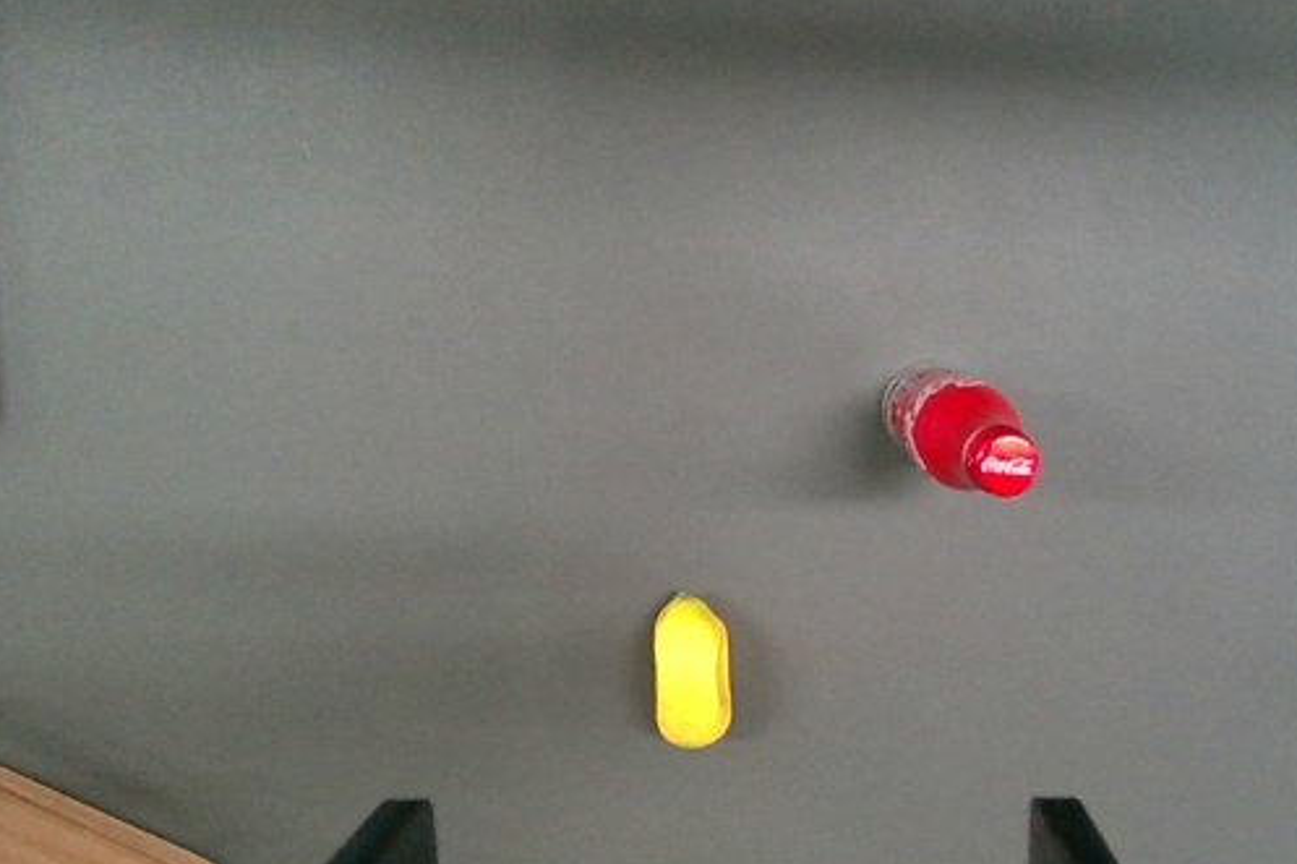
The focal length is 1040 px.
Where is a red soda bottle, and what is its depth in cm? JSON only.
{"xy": [966, 432], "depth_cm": 45.6}
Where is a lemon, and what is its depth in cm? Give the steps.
Pixel: (692, 669)
Endpoints: (691, 596), (691, 750)
Apparent span = 750 − 596 = 154 px
Physical span ≈ 8.6 cm
Distance = focal length × physical span ÷ apparent span = 1040 × 8.6 ÷ 154 = 58.1 cm
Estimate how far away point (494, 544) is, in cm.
59.9
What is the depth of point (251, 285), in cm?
56.6
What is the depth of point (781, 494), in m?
0.601
